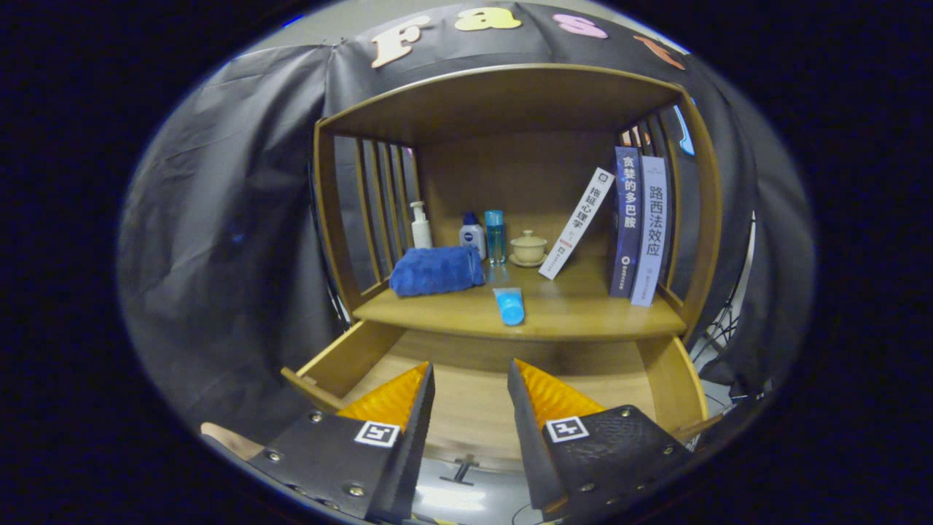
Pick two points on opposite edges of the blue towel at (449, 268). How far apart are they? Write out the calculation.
Physical span ≈ 16.4 cm
Opposite edges: (391, 274), (481, 265)
Span in pixels = √((481 − 391)² + (274 − 265)²) = 90 px
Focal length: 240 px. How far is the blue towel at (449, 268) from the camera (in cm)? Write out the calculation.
Depth = focal length × physical span / span in pixels = 240 × 16.4 / 90 = 43.7 cm
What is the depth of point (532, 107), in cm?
32.0
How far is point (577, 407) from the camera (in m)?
0.08
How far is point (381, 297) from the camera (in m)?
0.43
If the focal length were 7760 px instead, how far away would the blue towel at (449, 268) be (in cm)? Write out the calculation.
Depth = focal length × physical span / span in pixels = 7760 × 16.4 / 90 = 1414.0 cm
